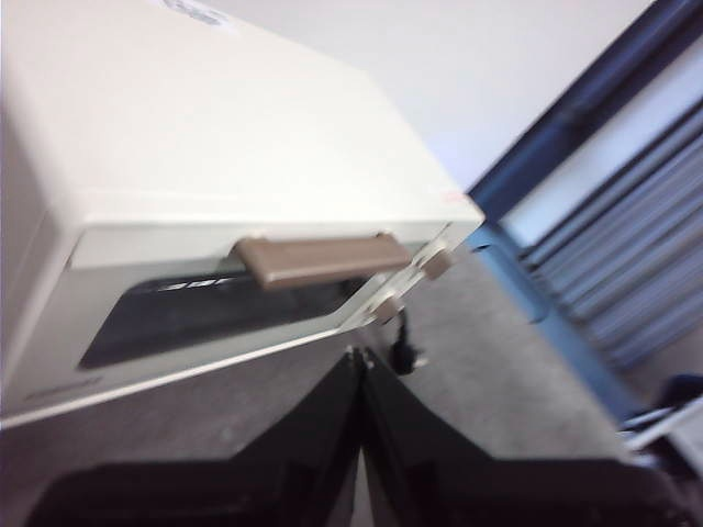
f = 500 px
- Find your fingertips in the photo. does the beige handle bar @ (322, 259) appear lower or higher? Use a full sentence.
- In the photo, the beige handle bar @ (322, 259) appears higher than the fingertips.
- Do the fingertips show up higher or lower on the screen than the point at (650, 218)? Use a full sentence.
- In the shot, the fingertips appear lower than the point at (650, 218).
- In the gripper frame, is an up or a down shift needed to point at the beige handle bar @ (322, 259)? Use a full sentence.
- In gripper coordinates, pointing straight at the beige handle bar @ (322, 259) requires the gripper to move down.
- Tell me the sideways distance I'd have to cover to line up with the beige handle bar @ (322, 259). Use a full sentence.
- I need to move sideways to line up with the beige handle bar @ (322, 259), and the move is 2.2 cm to the left.
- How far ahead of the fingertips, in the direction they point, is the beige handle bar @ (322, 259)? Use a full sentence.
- Moving straight along its axis, the tool tip reaches the level of the beige handle bar @ (322, 259) after 15.8 cm.
